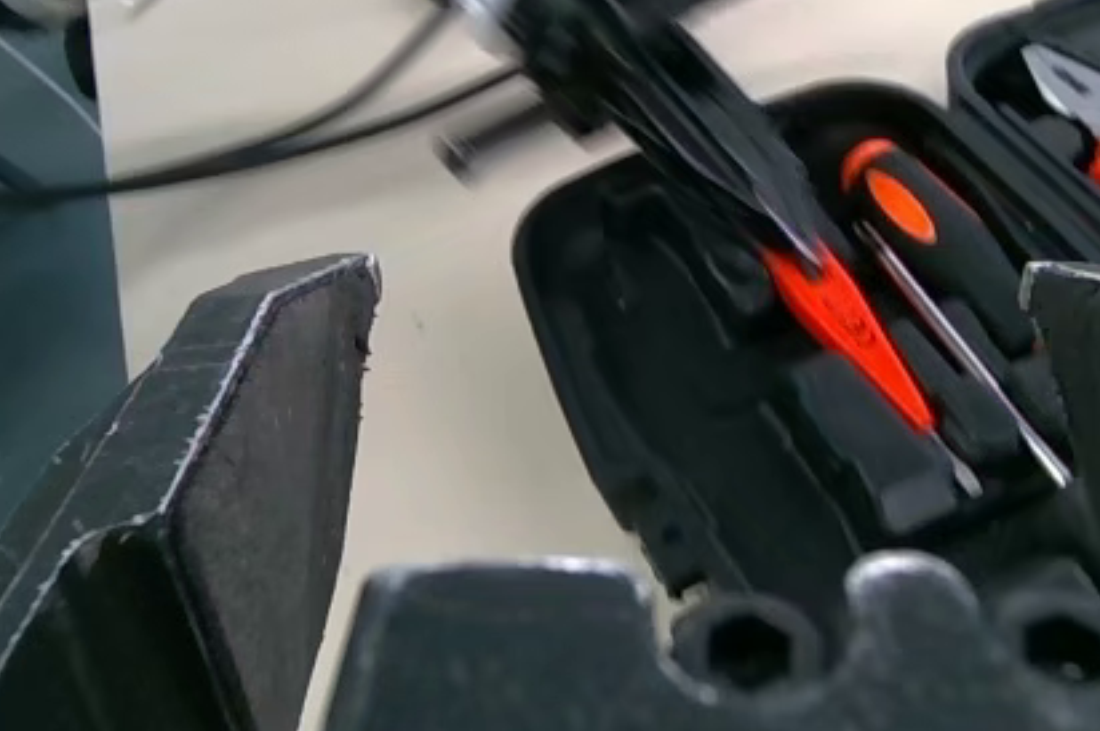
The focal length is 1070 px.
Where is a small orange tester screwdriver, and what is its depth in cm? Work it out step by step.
Position in the image: (847, 329)
Opposite edges: (791, 256), (978, 489)
Apparent size = √((978 - 791)² + (489 - 256)²) = 299 px
Actual size ≈ 7.8 cm
Distance = focal length · actual size / apparent size = 1070 · 7.8 / 299 = 27.9 cm
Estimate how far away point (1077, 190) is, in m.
0.289
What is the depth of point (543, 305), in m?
0.281
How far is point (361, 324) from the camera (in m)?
0.102
